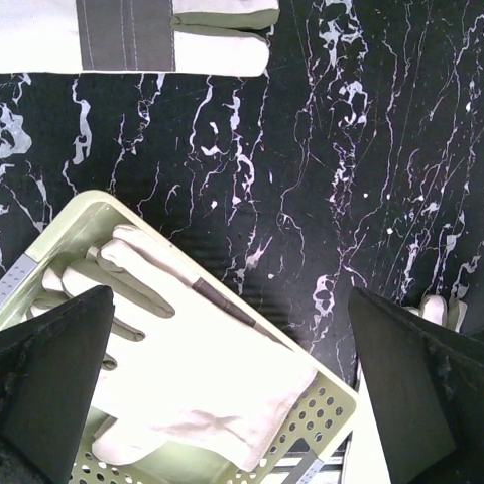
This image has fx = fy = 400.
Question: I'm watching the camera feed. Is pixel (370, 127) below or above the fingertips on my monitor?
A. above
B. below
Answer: A. above

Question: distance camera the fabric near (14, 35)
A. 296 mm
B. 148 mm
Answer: A. 296 mm

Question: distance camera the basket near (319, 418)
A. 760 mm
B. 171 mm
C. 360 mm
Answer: C. 360 mm

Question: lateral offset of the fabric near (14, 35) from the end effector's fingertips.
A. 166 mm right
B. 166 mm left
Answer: B. 166 mm left

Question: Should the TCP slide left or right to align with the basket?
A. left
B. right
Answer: B. right

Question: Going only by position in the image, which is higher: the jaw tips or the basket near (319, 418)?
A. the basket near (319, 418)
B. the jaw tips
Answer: B. the jaw tips

